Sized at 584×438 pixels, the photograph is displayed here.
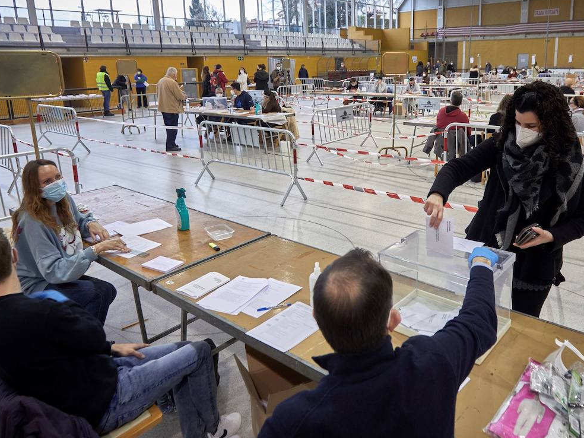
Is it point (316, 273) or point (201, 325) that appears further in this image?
point (201, 325)

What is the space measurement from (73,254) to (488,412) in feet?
8.64

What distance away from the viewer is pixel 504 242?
7.66 ft

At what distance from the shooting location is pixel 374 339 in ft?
3.49

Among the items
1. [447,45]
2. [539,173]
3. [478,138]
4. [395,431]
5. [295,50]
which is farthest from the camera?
[447,45]

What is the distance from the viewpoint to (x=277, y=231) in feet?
18.2

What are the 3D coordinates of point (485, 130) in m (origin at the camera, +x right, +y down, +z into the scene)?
(3.00, -1.36, 7.00)

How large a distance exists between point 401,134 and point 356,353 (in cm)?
1205

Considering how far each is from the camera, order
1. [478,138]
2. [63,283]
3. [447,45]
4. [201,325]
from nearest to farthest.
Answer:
[63,283], [201,325], [478,138], [447,45]

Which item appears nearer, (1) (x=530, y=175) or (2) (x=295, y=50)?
(1) (x=530, y=175)

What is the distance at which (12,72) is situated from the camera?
4.32 m

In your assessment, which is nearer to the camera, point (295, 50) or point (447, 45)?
point (295, 50)

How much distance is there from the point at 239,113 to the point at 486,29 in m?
31.2

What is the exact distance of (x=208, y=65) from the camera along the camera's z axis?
23666 mm

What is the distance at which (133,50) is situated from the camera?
2082cm

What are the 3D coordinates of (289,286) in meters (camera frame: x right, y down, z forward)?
(-0.01, 0.37, 2.56)

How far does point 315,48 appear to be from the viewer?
29994 mm

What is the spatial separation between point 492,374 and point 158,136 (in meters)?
12.6

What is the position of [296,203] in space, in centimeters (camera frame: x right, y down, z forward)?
(7, -22, 666)

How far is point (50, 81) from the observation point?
4601 mm

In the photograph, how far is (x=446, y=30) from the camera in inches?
1435

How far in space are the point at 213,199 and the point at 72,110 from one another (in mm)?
5324

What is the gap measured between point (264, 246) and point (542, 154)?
1.79m
